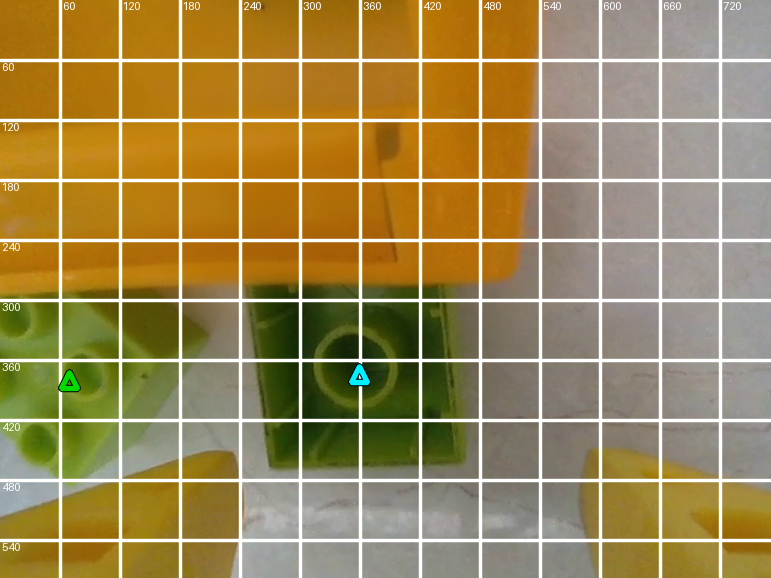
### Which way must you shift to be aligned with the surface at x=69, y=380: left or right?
I'm going with left.

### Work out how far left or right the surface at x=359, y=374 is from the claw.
It comes to 0.3 inches to the left.

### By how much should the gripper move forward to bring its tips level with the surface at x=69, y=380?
Close to 0.3 inches.

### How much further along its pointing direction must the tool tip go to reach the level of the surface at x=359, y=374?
Something like 0.5 inches.

